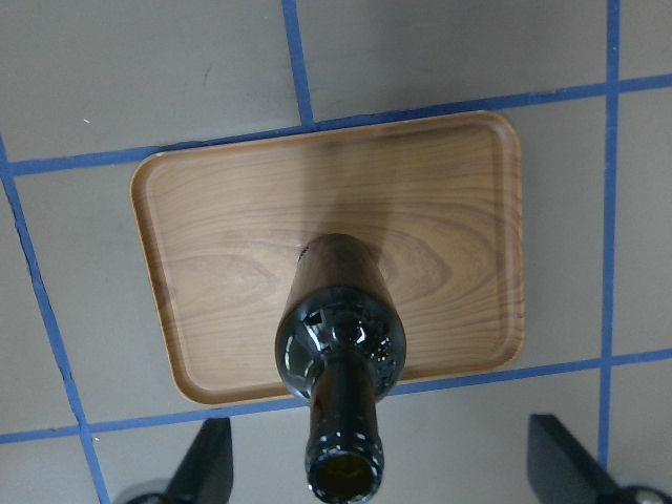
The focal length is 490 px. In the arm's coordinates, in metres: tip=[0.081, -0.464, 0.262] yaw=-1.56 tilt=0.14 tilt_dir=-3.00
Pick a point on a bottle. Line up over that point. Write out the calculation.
Bottle: at (339, 338)
Spot straight below the gripper: (360, 325)
Error right in the picture ≈ -0.010 m
Error up in the picture ≈ -0.005 m
Picture right, in the arm's axes = (cos(yaw), sin(yaw)) = (cos(-1.56), sin(-1.56)) = (0.011, -1.000)
Picture up, in the arm's axes = (-sin(yaw), cos(yaw)) = (1.000, 0.011)
Move = error right · picture right + error up · picture up = -0.010 · (0.011, -1.000) + (-0.005) · (1.000, 0.011) = (-0.005, 0.010) m
Goal = tip + move = (0.081, -0.464) + (-0.005, 0.010) = (0.076, -0.454) m
Length of the move = √((-0.005)² + 0.010²) = 0.011 m
Lined up already (within 0.02 m)? 0.011 < 0.02, so yes
